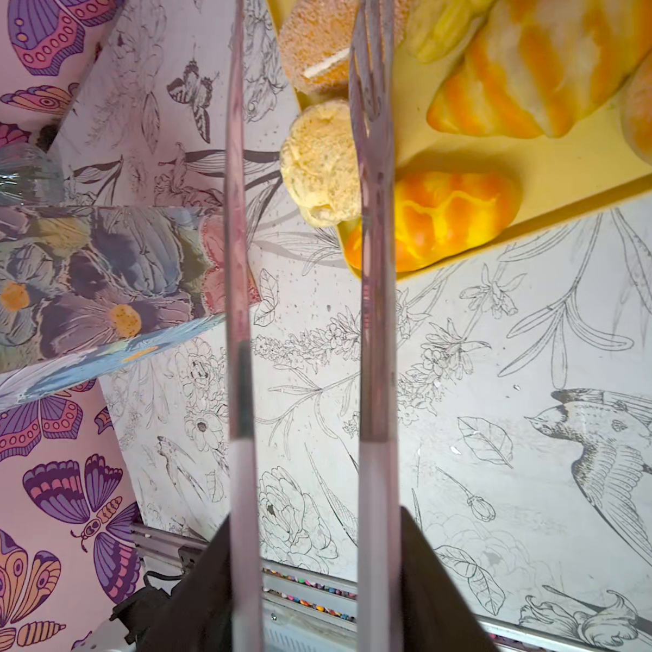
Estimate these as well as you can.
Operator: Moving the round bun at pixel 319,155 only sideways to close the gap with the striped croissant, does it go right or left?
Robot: right
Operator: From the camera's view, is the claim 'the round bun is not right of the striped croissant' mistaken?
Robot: no
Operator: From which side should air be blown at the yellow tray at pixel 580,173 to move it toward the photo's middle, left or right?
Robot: right
